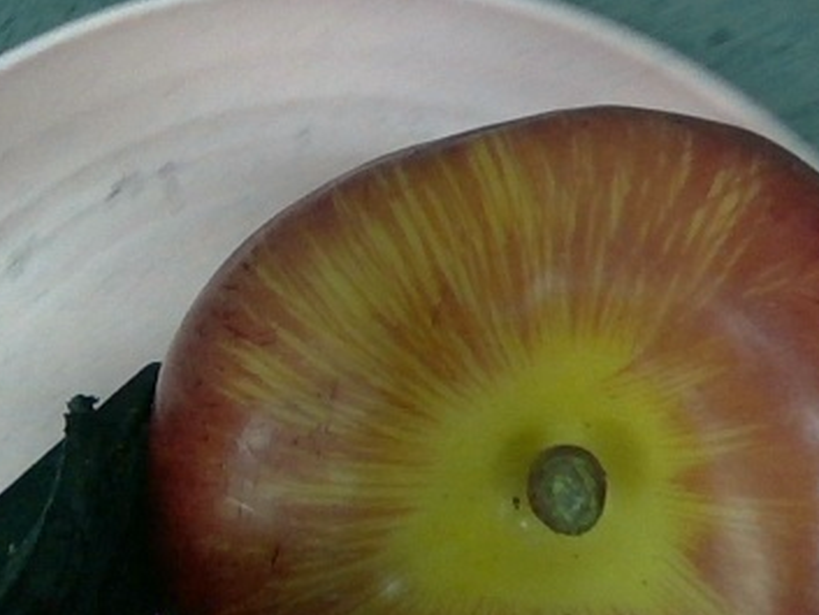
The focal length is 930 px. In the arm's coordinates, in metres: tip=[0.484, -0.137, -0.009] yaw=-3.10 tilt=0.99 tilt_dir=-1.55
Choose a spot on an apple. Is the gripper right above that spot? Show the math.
Apple: at (562, 462)
Going straight down, the gripper lands at: (537, 399)
Error right in the image ≈ -0.003 m
Error up in the image ≈ -0.014 m
Image right, in the arm's axes = (cos(yaw), sin(yaw)) = (cos(-3.10), sin(-3.10)) = (-0.999, -0.042)
Image up, in the arm's axes = (-sin(yaw), cos(yaw)) = (0.042, -0.999)
Move = error right * image right + error up * image up = -0.003 * (-0.999, -0.042) + (-0.014) * (0.042, -0.999) = (0.002, 0.014) m
Goal = tip + move = (0.484, -0.137) + (0.002, 0.014) = (0.486, -0.123) m
Distance to move = sqrt(0.002^2 + 0.014^2) = 0.014 m
Lined up (within 0.02 m)? 0.014 < 0.02, so yes
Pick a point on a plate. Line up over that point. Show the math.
Plate: at (15, 251)
Going straight down, the gripper lands at: (537, 399)
Error right in the image ≈ -0.085 m
Error up in the image ≈ 0.040 m
Image right, in the arm's axes = (cos(yaw), sin(yaw)) = (cos(-3.10), sin(-3.10)) = (-0.999, -0.042)
Image up, in the arm's axes = (-sin(yaw), cos(yaw)) = (0.042, -0.999)
Move = error right * image right + error up * image up = -0.085 * (-0.999, -0.042) + 0.040 * (0.042, -0.999) = (0.087, -0.036) m
Goal = tip + move = (0.484, -0.137) + (0.087, -0.036) = (0.571, -0.173) m
Distance to move = sqrt(0.087^2 + (-0.036)^2) = 0.094 m
Lined up before the move (within 0.02 m)? 0.094 >= 0.02, so no
